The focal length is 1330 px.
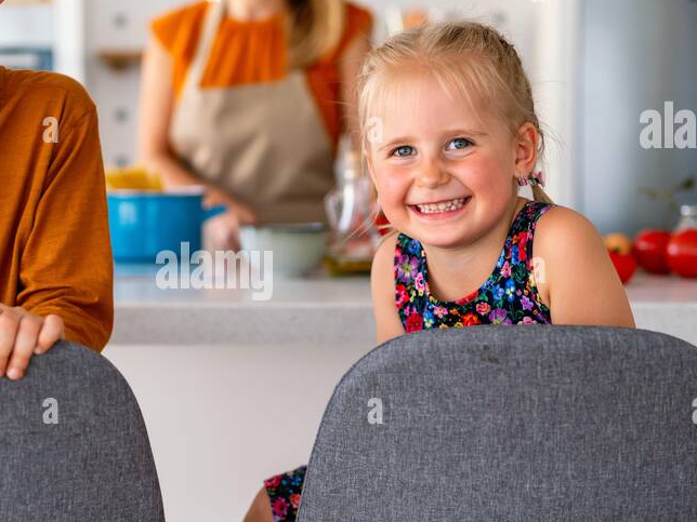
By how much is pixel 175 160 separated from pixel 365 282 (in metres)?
0.79

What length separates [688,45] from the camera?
3.34 meters

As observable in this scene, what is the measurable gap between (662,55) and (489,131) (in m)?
2.30

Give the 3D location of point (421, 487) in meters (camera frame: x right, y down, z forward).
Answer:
(0.05, 0.15, 0.91)

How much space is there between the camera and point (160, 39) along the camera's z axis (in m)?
2.31

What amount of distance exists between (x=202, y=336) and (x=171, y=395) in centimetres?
19

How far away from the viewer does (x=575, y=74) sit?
332 centimetres

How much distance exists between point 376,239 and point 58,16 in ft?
5.25

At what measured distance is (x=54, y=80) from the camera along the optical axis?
3.85 feet

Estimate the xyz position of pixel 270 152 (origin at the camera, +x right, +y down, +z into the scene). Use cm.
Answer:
(-14, -19, 235)

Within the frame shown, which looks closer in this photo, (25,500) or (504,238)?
(25,500)

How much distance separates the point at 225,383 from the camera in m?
1.52

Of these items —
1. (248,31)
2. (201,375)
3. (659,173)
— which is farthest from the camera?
(659,173)

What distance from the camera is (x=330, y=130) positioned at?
7.68 ft

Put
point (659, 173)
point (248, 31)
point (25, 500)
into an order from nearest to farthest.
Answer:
point (25, 500), point (248, 31), point (659, 173)

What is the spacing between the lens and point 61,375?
2.84ft

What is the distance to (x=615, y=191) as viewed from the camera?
3.35 metres

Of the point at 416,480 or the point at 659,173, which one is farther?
the point at 659,173

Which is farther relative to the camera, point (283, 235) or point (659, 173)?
point (659, 173)

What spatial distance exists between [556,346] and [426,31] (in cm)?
39

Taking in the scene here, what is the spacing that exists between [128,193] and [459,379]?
868 mm

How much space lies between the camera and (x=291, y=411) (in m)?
1.53

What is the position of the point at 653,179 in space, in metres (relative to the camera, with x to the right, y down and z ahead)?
(0.74, -0.20, 3.37)
